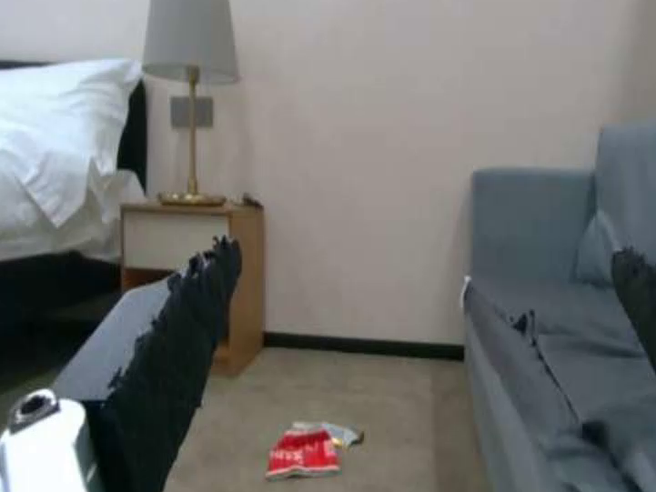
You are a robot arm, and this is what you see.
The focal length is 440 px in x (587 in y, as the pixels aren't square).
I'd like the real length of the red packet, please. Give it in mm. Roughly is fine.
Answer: Approx. 158 millimeters.
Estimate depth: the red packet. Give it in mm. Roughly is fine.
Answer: Approx. 1071 millimeters.
